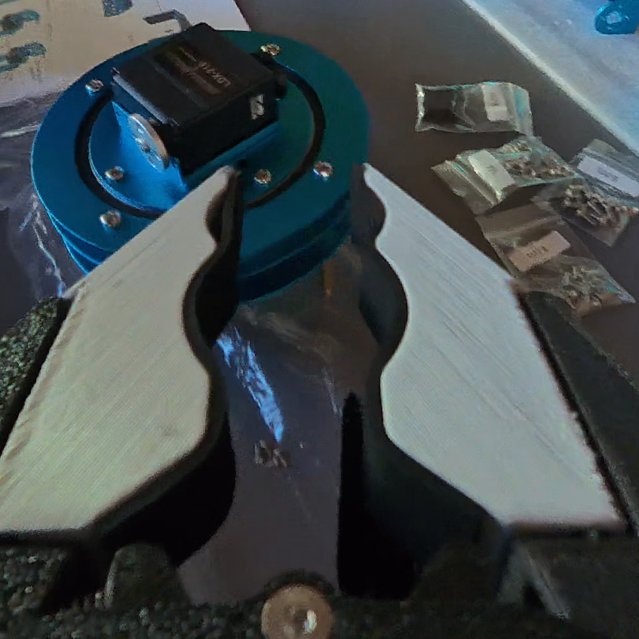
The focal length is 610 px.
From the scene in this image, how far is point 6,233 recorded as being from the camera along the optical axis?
0.282m

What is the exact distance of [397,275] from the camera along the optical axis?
0.320ft

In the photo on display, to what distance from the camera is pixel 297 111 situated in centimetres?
21.5

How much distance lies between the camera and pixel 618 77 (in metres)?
0.325

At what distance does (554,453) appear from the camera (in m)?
0.074

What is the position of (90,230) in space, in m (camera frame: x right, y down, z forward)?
(-0.074, -0.030, 0.189)

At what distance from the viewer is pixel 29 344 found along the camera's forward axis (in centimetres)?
8.5

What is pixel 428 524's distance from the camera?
7.4 cm

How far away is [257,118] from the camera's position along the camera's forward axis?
199mm

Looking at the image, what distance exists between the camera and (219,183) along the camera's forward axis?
0.394ft
